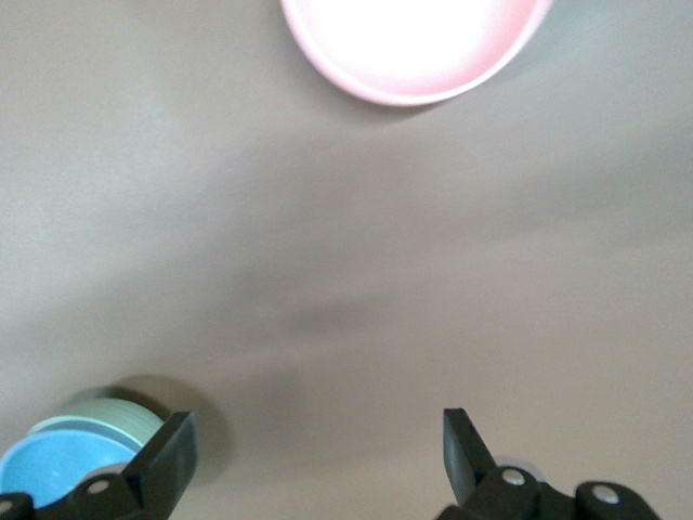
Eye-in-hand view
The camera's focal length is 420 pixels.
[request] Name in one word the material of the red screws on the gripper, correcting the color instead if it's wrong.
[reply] Silver
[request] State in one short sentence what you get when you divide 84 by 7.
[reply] Dividing 84 by 7 gives 12.
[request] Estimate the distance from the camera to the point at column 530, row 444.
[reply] approx. 352 millimeters
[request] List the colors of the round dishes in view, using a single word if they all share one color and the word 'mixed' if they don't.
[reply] Mixed
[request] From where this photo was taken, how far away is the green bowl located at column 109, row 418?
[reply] approx. 313 millimeters
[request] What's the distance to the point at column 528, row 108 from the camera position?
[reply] approx. 264 millimeters
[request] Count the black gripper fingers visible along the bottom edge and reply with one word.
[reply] Two
